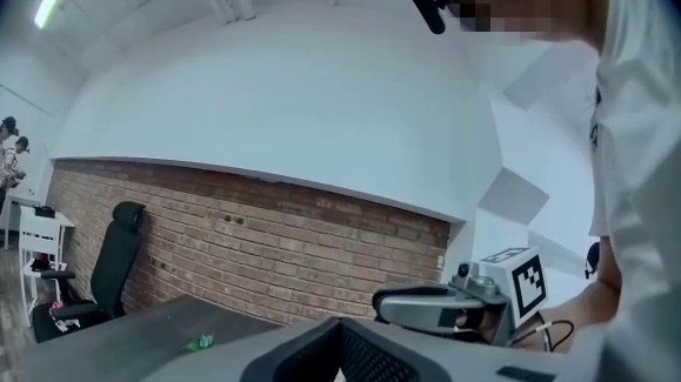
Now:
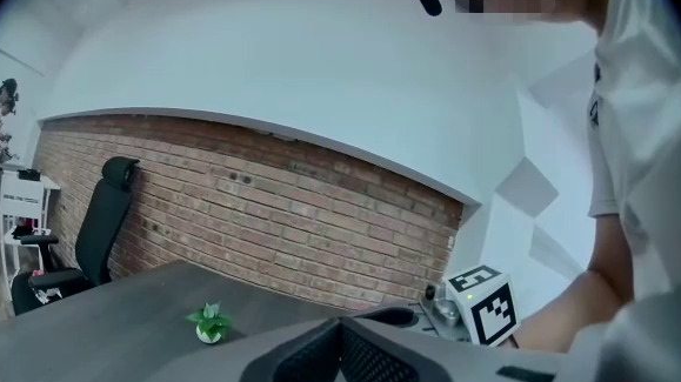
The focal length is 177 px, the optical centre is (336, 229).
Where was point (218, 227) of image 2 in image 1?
[217, 264]
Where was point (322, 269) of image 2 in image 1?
[313, 299]
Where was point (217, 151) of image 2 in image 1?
[212, 196]
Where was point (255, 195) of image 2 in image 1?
[248, 235]
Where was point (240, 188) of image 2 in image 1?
[234, 229]
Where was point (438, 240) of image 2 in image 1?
[426, 261]
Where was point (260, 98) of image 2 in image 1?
[244, 148]
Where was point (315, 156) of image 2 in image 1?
[299, 195]
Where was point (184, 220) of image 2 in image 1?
[187, 259]
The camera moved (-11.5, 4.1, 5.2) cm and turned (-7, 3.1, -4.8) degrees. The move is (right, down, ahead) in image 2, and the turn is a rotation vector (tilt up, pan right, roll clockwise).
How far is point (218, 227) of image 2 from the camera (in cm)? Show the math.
Same point in image 1: (217, 264)
Lens distortion: too large to triangulate
Depth ≈ 72.9 cm
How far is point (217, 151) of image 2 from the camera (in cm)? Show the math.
Same point in image 1: (212, 196)
Lens distortion: too large to triangulate
Depth ≈ 70.9 cm
